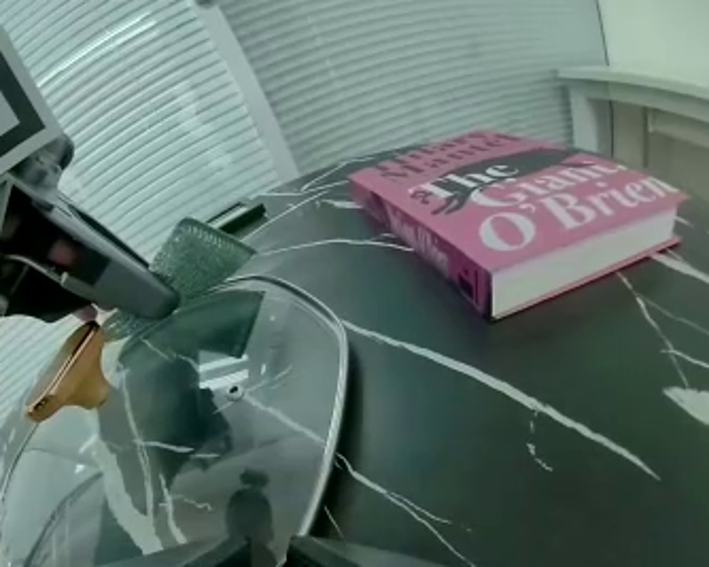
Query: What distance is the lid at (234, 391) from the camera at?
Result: approximately 17.0 centimeters
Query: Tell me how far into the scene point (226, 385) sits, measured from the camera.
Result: approximately 17.6 centimeters
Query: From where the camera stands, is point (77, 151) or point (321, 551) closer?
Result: point (321, 551)
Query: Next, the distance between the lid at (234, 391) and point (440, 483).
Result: approximately 12.4 centimeters
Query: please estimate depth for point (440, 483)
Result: approximately 10.4 centimeters
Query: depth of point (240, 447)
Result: approximately 13.6 centimeters
